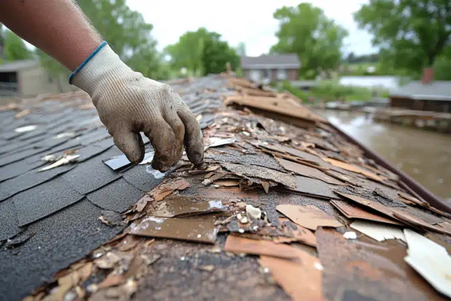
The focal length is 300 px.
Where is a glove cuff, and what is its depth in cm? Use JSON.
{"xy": [99, 69], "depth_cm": 39.0}
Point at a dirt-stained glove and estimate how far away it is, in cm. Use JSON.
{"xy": [140, 110], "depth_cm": 36.6}
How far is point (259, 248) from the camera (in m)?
0.281
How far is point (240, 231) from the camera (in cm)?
30.1
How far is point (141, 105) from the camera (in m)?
0.366
